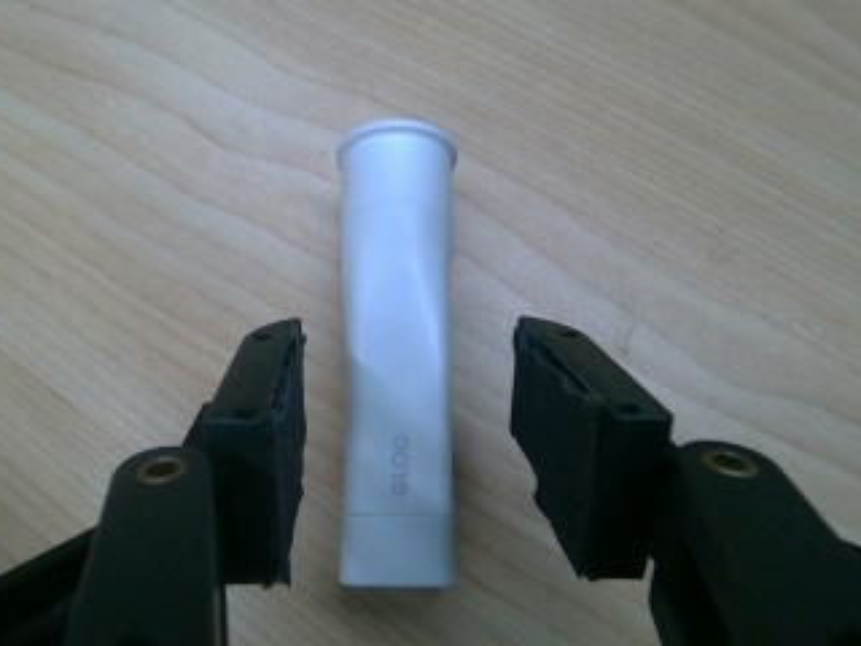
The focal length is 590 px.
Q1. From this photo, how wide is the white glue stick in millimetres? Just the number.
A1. 19

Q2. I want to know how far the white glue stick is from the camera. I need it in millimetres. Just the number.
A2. 109

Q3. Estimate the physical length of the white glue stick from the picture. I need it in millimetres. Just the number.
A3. 89

